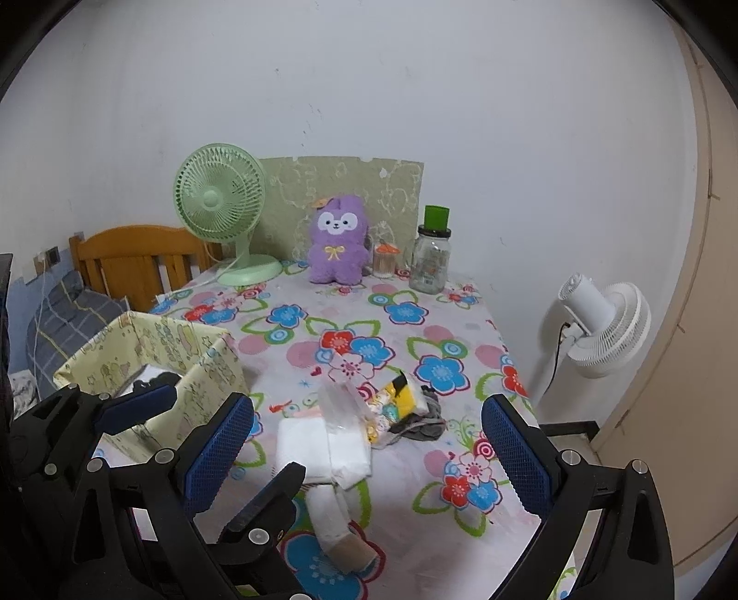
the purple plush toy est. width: 121 millimetres
